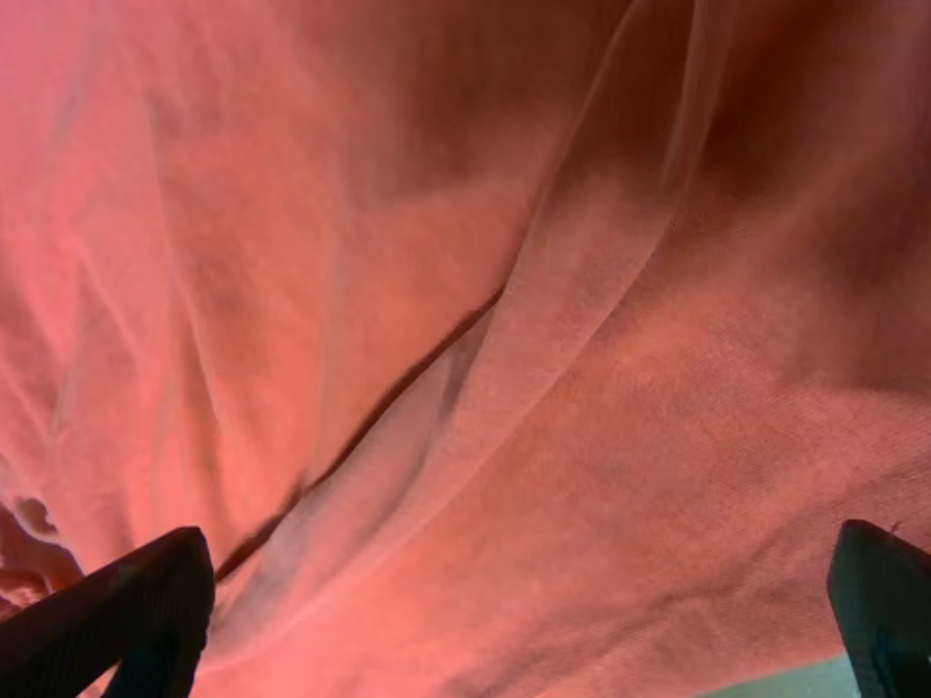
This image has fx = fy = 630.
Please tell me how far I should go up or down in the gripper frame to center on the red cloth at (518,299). Go 0.022 m up.
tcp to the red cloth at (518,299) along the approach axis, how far Still 0.060 m.
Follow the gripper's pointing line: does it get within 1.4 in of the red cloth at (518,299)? Yes
